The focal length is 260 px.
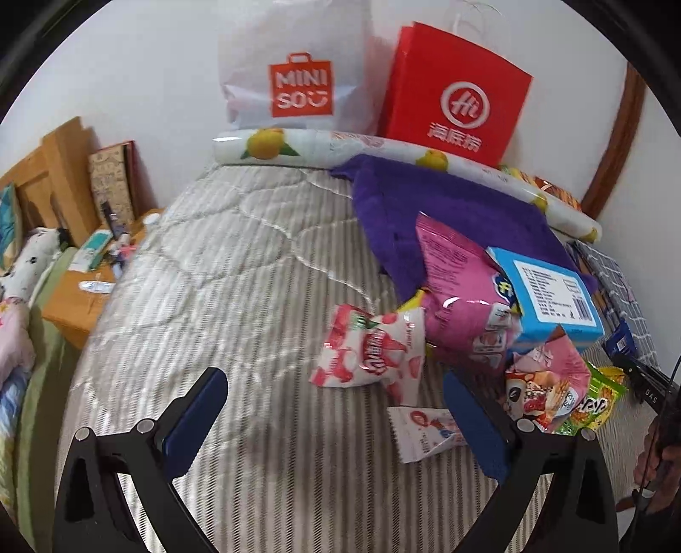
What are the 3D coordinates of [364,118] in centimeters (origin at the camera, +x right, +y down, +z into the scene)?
(4.5, -27.6, 33.7)

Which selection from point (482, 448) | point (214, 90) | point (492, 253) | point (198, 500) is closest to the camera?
point (482, 448)

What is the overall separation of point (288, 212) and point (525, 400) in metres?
0.284

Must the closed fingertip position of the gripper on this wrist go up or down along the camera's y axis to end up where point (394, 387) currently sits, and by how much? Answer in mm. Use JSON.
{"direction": "down", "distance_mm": 24}

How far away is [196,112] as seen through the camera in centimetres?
38.6

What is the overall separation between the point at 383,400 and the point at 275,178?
31.0 centimetres

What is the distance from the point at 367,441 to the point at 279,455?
0.182 ft

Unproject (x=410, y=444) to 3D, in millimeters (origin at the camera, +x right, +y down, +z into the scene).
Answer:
(41, 83, 124)

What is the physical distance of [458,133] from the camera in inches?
13.34

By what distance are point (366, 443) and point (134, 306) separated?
0.216 meters

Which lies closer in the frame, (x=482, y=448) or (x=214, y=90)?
(x=482, y=448)

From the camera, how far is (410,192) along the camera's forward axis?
1.122 ft

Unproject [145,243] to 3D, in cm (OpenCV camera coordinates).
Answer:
(-20.8, -5.7, 22.7)

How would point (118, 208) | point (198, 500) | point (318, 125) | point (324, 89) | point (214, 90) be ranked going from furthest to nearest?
point (118, 208), point (214, 90), point (318, 125), point (324, 89), point (198, 500)

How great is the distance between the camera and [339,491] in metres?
0.125

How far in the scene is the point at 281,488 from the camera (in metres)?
0.121

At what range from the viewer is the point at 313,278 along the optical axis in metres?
0.228

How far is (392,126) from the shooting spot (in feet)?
1.139

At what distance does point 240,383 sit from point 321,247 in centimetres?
15.0

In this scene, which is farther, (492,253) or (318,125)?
(318,125)

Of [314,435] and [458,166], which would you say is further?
[458,166]

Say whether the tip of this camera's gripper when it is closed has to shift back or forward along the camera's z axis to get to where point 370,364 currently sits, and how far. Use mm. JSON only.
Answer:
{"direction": "forward", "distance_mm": 32}

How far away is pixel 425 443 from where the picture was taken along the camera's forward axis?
125mm

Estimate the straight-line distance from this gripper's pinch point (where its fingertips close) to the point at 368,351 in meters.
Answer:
0.046

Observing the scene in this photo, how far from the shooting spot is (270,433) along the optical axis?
14.3 cm

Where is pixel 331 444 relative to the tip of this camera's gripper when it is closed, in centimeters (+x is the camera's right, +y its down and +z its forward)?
(-0.3, 5.8, 1.3)

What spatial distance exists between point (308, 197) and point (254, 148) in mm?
117
